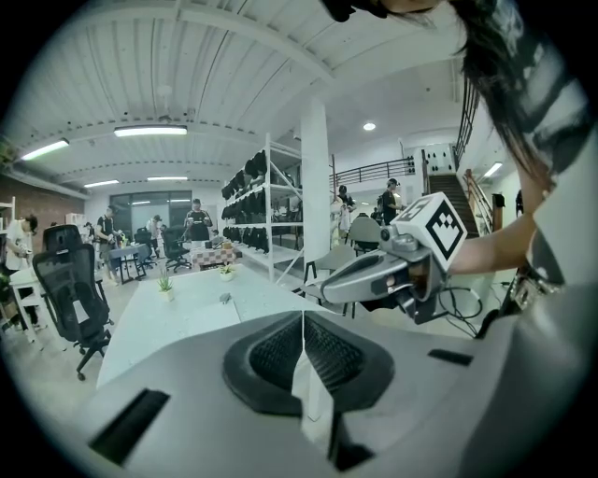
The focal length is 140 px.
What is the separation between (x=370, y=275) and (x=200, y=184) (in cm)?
642.9

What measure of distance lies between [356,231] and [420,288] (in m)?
1.553

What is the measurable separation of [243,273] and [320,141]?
169.1 centimetres

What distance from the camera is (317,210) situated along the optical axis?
1.607m

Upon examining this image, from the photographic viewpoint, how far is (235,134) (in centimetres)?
226.4

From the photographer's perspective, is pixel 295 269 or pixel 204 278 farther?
pixel 295 269

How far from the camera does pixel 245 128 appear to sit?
2.302 m

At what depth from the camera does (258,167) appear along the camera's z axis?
4.483 ft

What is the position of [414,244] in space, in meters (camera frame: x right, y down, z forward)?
(0.130, 0.004, 0.134)

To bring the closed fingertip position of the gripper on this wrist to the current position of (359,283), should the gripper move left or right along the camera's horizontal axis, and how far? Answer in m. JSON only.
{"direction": "right", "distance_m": 0.060}

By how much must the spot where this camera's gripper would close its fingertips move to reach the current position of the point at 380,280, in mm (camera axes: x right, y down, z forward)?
(81, -10, 29)

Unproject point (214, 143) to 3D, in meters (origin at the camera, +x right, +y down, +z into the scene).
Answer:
(-2.018, -2.320, 2.642)

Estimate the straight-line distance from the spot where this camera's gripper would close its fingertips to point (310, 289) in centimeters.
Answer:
119.9

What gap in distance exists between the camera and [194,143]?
7.985 feet

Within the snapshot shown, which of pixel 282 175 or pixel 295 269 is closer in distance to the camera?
pixel 282 175

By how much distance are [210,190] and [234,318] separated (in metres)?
6.015

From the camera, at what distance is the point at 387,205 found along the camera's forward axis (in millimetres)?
2554

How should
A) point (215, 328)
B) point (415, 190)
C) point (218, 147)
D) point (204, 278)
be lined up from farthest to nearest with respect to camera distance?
point (218, 147) → point (415, 190) → point (204, 278) → point (215, 328)

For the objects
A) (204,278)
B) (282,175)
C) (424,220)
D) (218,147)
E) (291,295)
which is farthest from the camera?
(218,147)

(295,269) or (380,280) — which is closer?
(380,280)

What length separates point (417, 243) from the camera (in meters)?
0.134

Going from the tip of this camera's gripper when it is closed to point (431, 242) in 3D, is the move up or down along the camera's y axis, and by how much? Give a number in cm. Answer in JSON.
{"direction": "up", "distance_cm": 5.2}

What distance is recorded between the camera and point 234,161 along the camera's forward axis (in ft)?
12.540

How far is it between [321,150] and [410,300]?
1826mm

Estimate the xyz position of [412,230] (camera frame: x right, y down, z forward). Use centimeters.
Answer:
(12.8, -1.2, 13.5)

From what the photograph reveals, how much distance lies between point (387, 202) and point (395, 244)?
3.022 metres

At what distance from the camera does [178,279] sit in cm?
62.6
